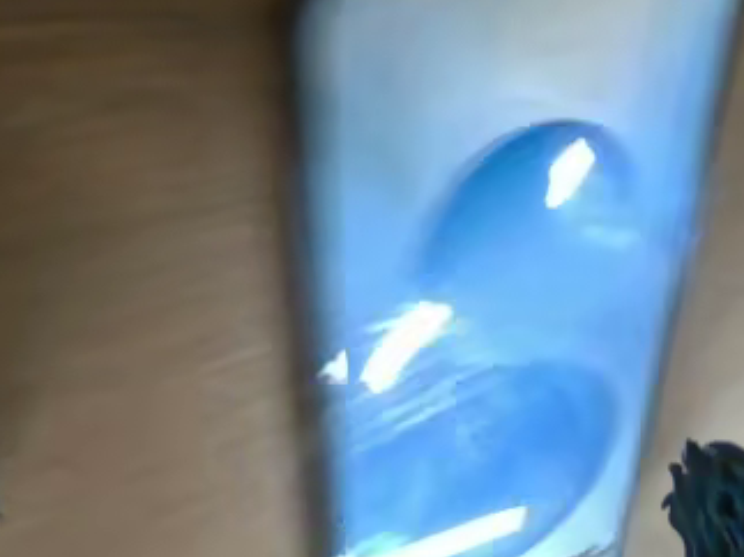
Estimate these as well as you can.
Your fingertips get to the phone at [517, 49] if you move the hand 0.025 m to the right, 0.046 m up and 0.036 m forward.
